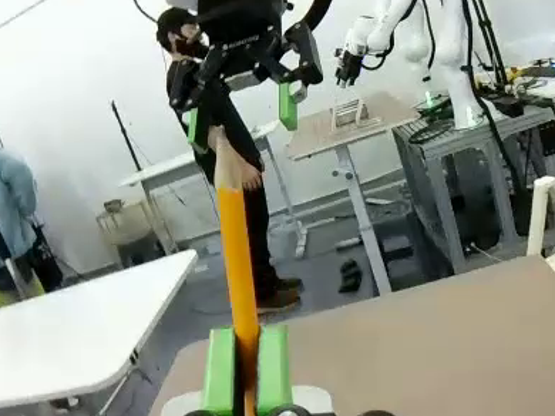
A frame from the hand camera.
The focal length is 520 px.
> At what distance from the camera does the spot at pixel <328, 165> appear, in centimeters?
Approx. 451.5 centimeters
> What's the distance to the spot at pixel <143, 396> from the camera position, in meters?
Approx. 2.680 meters
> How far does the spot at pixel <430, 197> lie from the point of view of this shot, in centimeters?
Approx. 286.0 centimeters
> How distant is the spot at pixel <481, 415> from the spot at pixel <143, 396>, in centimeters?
Approx. 254.4 centimeters
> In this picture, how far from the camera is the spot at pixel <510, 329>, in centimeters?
Approx. 59.1 centimeters
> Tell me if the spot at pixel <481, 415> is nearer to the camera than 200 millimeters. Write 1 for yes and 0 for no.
0
